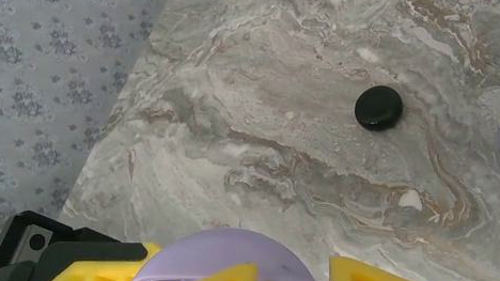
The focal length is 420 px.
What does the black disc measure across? Around 47 millimeters
